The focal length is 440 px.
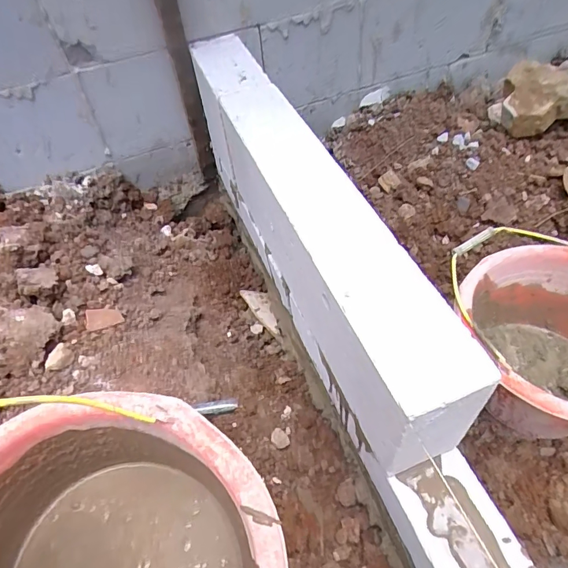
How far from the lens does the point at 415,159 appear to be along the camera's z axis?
1.054 m

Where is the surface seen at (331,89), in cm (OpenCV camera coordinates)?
(11.8, -48.7, 110.9)

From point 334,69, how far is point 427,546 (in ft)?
3.310

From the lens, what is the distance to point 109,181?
3.288 feet

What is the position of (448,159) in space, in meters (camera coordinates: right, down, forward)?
(0.382, -0.288, 1.030)

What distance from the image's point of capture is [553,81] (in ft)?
3.346

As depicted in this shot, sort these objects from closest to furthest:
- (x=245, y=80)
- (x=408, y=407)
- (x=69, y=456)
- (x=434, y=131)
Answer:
(x=408, y=407), (x=69, y=456), (x=245, y=80), (x=434, y=131)

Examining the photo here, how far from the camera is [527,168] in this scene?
0.994 m

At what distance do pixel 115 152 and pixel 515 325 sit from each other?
35.62 inches

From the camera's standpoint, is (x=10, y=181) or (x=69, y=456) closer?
(x=69, y=456)

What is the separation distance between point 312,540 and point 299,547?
0.066 ft

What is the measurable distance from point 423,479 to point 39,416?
0.421 meters

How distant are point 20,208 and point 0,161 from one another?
149 millimetres

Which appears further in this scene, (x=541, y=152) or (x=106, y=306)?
(x=541, y=152)

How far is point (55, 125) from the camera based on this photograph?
89.4cm

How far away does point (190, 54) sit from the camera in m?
0.870

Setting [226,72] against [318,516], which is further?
[226,72]

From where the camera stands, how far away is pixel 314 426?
2.430 ft

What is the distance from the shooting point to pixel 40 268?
0.736 metres

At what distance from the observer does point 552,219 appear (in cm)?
92.2

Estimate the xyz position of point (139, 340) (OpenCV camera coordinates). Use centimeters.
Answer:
(-23.1, 9.0, 71.2)

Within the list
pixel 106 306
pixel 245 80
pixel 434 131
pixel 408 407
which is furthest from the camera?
pixel 434 131

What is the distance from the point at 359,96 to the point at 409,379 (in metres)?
0.918
